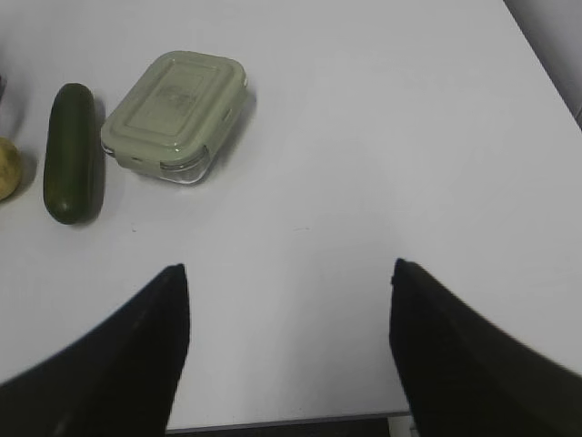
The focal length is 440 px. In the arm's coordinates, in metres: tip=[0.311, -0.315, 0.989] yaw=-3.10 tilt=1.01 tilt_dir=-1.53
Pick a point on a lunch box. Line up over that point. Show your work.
Lunch box: at (172, 114)
Where the gripper would land: (280, 419)
Offset right in the picture ≈ -0.096 m
Offset up in the picture ≈ 0.242 m
Picture right, in the arm's axes = (cos(yaw), sin(yaw)) = (cos(-3.10), sin(-3.10)) = (-0.999, -0.042)
Picture up, in the arm's axes = (-sin(yaw), cos(yaw)) = (0.042, -0.999)
Move = offset right · picture right + offset up · picture up = -0.096 · (-0.999, -0.042) + 0.242 · (0.042, -0.999) = (0.106, -0.238) m
New position = tip + move = (0.311, -0.315) + (0.106, -0.238) = (0.417, -0.553) m
Length of the move = √(0.106² + (-0.238)²) = 0.261 m
Already lined up (within 0.02 m)? 0.261 ≥ 0.02, so no
